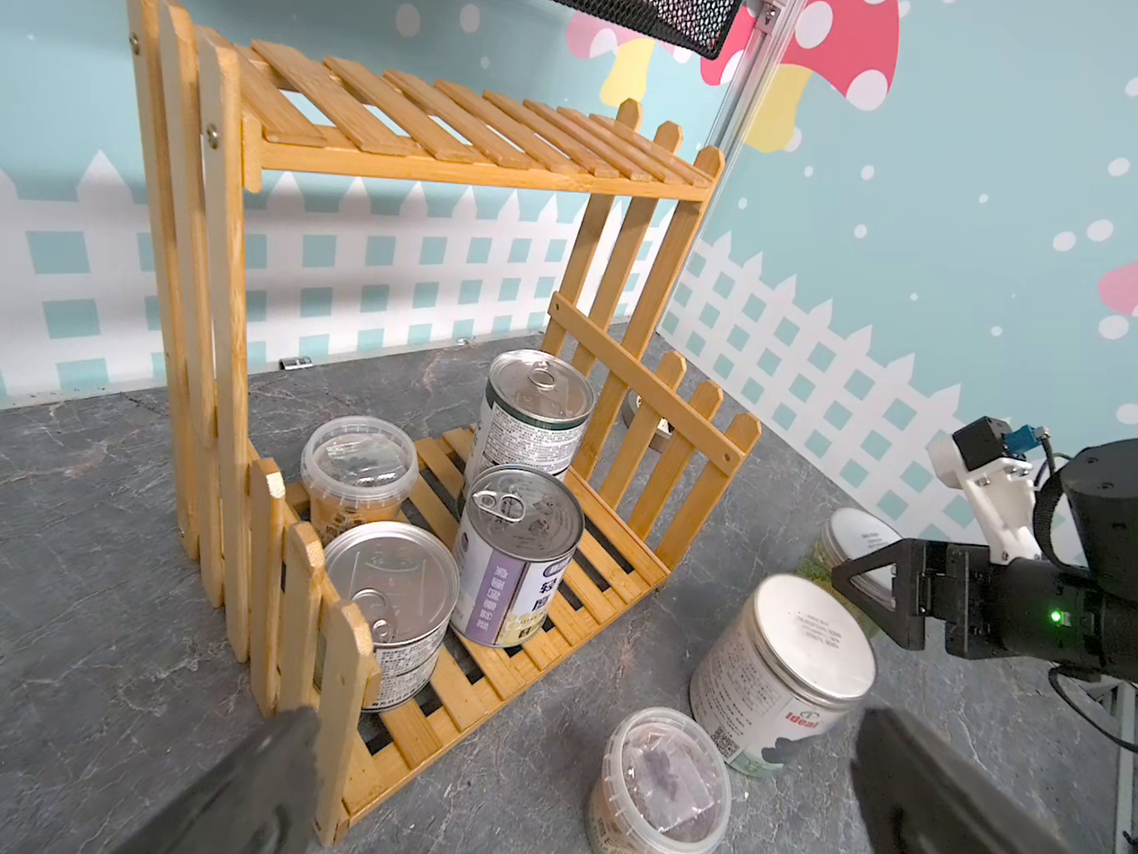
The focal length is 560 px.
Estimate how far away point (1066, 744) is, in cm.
50.2
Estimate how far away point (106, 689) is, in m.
0.29
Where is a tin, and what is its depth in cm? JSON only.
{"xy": [519, 533], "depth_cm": 33.1}
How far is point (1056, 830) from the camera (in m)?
0.43
